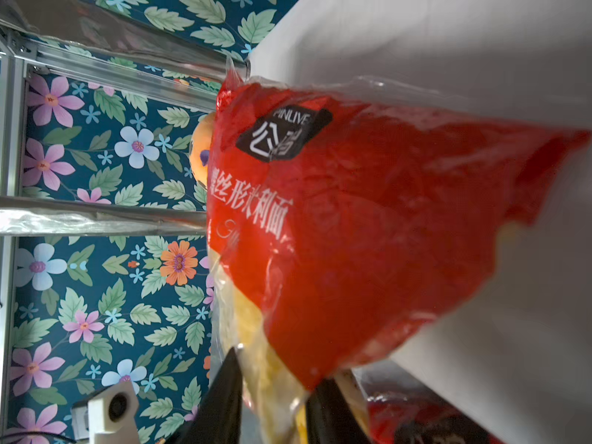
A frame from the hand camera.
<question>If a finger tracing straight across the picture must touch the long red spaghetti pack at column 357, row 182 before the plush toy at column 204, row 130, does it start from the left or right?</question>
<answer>right</answer>
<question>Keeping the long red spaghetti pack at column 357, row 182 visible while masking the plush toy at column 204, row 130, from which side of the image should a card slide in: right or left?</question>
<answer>left</answer>
